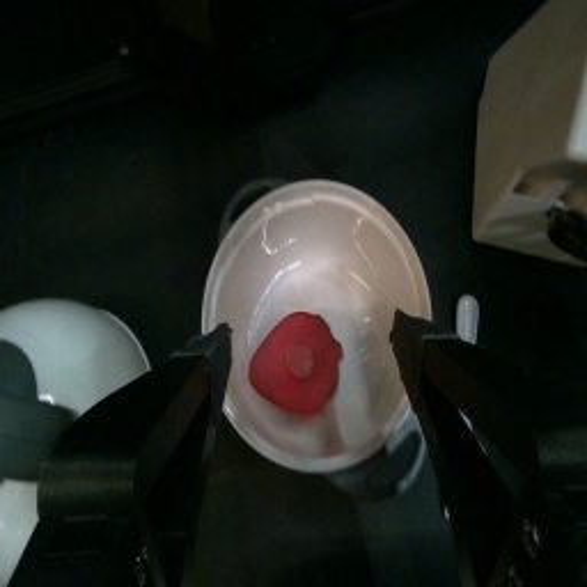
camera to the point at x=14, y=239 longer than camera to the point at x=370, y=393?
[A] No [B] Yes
B
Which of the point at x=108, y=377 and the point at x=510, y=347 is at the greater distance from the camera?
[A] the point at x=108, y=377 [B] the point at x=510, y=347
B
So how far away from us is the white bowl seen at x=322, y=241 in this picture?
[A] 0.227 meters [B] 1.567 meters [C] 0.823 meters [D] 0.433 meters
A
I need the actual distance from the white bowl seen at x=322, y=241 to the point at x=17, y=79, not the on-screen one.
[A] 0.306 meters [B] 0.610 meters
A
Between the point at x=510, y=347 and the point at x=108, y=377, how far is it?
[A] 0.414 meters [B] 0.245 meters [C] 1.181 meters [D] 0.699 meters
B
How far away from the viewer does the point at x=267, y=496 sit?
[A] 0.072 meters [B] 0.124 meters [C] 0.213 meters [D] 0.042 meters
C
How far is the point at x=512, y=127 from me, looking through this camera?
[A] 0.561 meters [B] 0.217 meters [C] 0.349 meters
B
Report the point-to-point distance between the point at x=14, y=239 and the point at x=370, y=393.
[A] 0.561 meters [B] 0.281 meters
B
